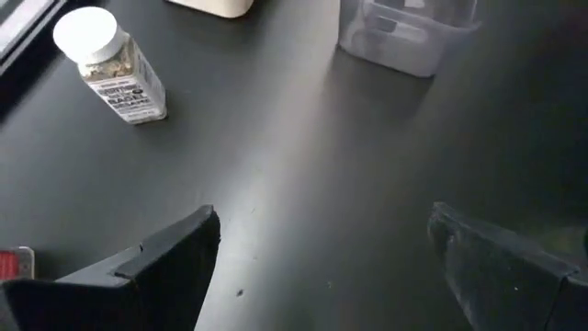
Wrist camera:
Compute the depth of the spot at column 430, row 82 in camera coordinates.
38.3 cm
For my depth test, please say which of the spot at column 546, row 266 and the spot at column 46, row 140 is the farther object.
the spot at column 46, row 140
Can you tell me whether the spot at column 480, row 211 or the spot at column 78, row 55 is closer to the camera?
the spot at column 78, row 55
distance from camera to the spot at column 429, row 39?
31.1 cm
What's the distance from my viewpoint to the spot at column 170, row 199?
31.8 cm
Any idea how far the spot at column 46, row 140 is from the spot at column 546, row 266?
43.5 cm
